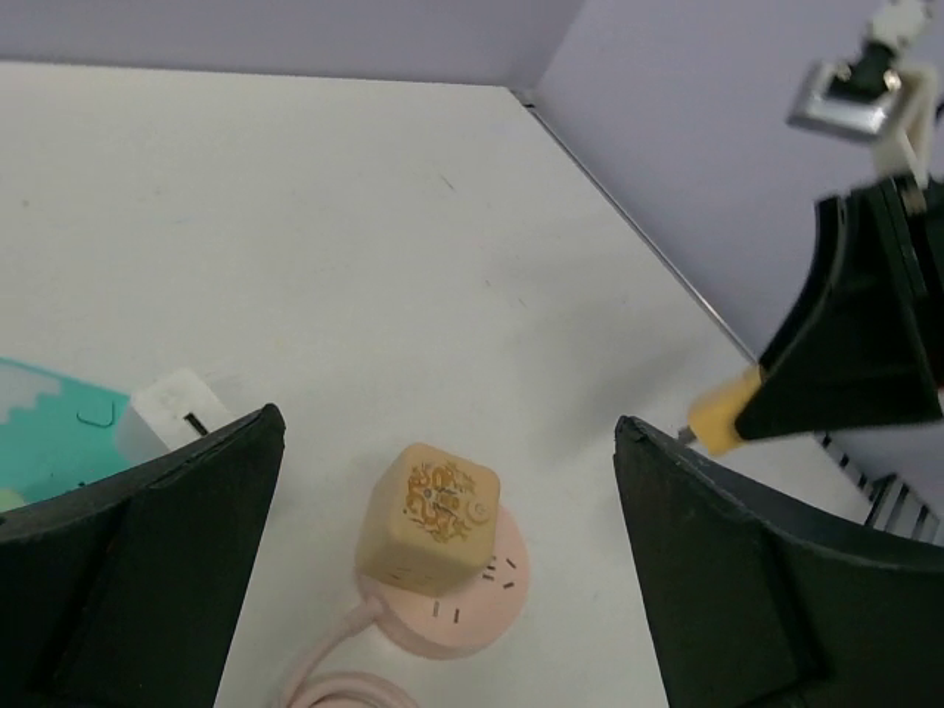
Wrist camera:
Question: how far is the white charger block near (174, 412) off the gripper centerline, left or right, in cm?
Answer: My estimate is 12.4 cm to the left.

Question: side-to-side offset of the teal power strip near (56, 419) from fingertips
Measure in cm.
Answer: About 19.1 cm to the left.

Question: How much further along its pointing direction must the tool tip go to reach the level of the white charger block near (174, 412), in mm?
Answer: 58 mm or so.

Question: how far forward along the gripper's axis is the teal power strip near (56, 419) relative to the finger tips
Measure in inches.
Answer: Around 2.6 in forward.

